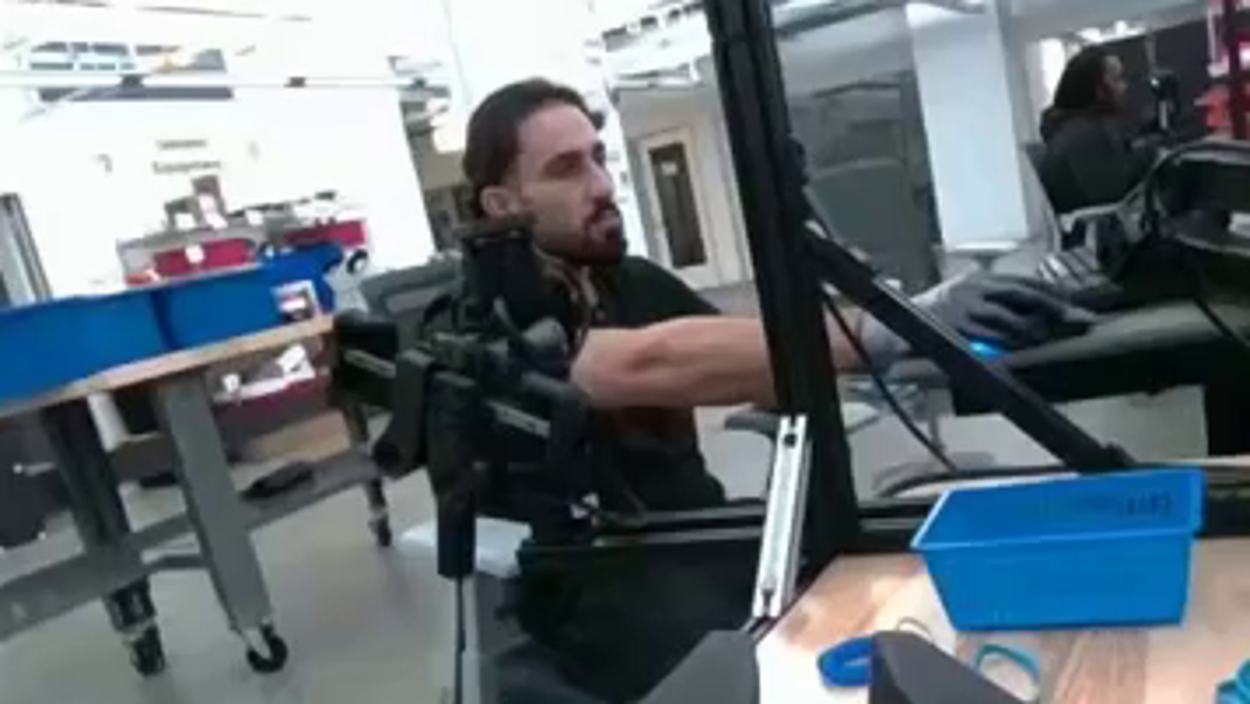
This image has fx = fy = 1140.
**6 cm of clearance, enough for the blue tray seen at column 1048, row 551?
A. Yes
B. No**
B

